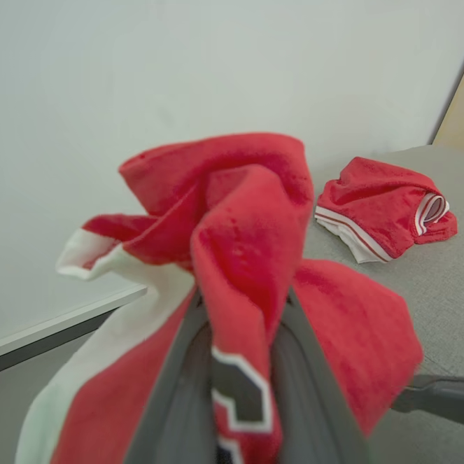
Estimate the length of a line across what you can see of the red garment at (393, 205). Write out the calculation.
Physical size ≈ 13.6 cm
Endpoints: (350, 249), (423, 175)
Size in the image = sqrt((423 - 350)^2 + (249 - 175)^2) = 104 px
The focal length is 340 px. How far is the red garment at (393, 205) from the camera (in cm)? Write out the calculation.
Depth = focal length * physical size / size in the image = 340 * 13.6 / 104 = 44.5 cm
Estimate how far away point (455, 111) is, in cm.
133.7
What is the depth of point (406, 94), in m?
1.139
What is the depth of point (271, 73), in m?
0.691
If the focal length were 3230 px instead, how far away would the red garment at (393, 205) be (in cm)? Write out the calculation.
Depth = focal length * physical size / size in the image = 3230 * 13.6 / 104 = 422.4 cm
